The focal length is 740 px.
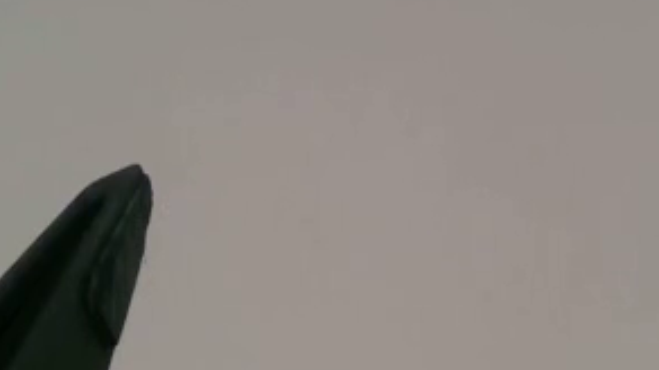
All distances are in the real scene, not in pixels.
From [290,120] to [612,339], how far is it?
0.879ft

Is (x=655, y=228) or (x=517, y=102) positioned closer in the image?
(x=655, y=228)

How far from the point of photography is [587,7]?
0.647 m

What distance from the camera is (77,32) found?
64.3 cm

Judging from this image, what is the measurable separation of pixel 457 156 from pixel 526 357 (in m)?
0.165

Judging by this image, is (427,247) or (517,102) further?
(517,102)

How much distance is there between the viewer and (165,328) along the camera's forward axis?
395mm

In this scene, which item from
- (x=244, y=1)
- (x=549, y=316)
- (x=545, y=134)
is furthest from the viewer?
(x=244, y=1)

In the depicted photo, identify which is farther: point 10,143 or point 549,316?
point 10,143

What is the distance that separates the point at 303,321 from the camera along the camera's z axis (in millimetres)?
394

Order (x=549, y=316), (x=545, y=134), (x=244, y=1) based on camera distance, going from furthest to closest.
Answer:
(x=244, y=1)
(x=545, y=134)
(x=549, y=316)

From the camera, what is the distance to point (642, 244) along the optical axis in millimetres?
424

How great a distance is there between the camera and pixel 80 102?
0.561 m

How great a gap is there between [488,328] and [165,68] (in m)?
0.340

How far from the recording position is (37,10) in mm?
680

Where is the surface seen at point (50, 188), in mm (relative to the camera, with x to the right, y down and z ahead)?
(-178, 3, 486)

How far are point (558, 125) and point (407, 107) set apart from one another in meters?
0.109

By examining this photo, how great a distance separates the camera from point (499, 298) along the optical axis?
39.9 centimetres

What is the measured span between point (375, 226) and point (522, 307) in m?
0.102

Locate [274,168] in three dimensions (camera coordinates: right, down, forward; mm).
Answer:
(-36, -11, 493)

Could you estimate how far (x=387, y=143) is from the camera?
0.507 meters

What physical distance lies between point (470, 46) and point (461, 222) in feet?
0.688

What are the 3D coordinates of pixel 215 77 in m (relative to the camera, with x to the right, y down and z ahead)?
(-0.087, -0.082, 0.578)
